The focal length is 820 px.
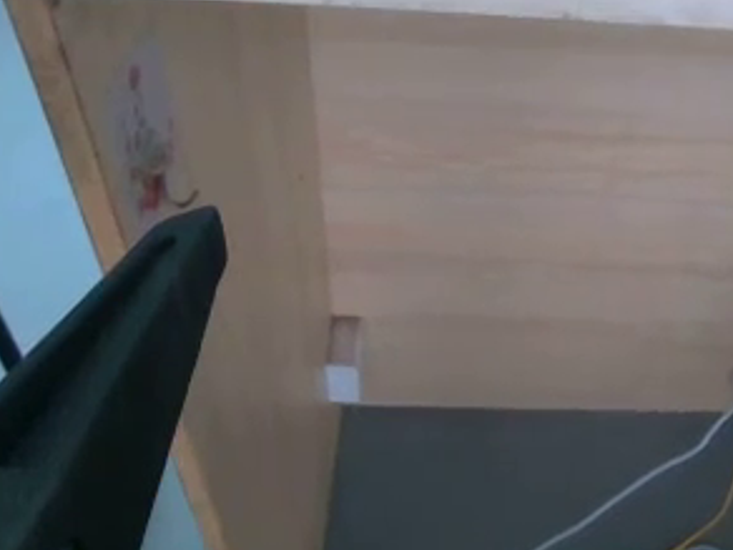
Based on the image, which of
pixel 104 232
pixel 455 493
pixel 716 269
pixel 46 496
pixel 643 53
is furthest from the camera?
pixel 455 493

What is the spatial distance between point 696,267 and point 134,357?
989 millimetres

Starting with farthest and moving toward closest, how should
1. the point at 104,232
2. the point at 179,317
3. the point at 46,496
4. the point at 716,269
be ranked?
the point at 716,269, the point at 104,232, the point at 179,317, the point at 46,496

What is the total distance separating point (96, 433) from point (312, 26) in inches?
29.22

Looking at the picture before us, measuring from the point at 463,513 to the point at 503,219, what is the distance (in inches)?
16.70

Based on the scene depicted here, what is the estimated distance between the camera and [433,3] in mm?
252

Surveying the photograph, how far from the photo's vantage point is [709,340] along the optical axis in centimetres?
108.7

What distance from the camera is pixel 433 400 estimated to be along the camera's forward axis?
1219 millimetres

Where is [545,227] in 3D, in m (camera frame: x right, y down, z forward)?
(0.213, -0.054, 0.958)

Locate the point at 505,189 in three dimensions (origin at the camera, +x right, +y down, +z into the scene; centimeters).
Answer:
(15.8, -9.4, 92.1)

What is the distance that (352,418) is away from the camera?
1.220m

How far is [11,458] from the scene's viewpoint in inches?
3.58

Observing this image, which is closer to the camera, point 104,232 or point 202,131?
point 104,232

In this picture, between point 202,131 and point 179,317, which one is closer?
point 179,317

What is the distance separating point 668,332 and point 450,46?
20.78 inches

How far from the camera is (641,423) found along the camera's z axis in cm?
118.5

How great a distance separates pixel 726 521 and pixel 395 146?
700 millimetres

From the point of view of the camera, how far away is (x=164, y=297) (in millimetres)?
114

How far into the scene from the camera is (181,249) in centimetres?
12.4

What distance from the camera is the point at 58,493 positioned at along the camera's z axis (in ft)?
0.280

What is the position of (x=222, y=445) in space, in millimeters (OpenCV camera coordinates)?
(-94, 115, 569)

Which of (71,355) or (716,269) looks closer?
(71,355)

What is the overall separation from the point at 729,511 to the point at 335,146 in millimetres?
742
